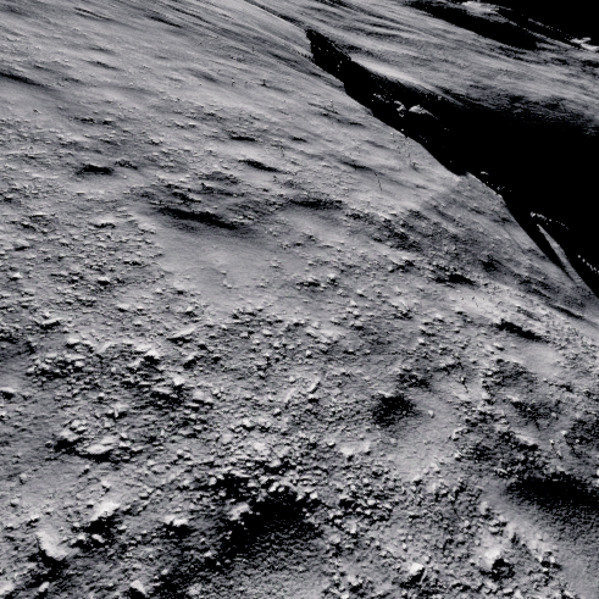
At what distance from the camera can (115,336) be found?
2.90 m

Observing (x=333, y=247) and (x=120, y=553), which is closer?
(x=120, y=553)

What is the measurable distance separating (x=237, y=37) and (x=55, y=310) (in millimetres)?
13892

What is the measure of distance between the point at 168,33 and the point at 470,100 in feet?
220

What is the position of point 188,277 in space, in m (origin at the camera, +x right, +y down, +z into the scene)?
(-1.03, -0.21, 3.58)

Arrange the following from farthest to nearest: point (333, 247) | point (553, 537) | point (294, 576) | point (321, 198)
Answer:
1. point (321, 198)
2. point (333, 247)
3. point (553, 537)
4. point (294, 576)

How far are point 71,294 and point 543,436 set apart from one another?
13.4ft

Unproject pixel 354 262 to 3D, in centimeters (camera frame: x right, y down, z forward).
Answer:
(64, -44, 456)

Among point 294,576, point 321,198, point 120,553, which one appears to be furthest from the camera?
point 321,198

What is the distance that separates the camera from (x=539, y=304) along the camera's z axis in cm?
603

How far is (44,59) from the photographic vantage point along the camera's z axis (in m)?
6.38

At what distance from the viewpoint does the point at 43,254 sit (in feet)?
10.7

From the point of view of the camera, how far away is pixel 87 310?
9.80 ft

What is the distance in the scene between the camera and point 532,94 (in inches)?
3044

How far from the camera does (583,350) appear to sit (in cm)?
501

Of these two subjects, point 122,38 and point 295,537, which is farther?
point 122,38

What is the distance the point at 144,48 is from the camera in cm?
867

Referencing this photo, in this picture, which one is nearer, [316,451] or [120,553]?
[120,553]

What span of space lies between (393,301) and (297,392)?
1.72m

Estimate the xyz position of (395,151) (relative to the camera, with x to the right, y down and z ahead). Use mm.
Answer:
(2235, -3455, 8913)

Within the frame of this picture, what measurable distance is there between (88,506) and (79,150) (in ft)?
13.7

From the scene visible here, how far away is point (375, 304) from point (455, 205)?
455cm

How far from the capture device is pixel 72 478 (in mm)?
2176
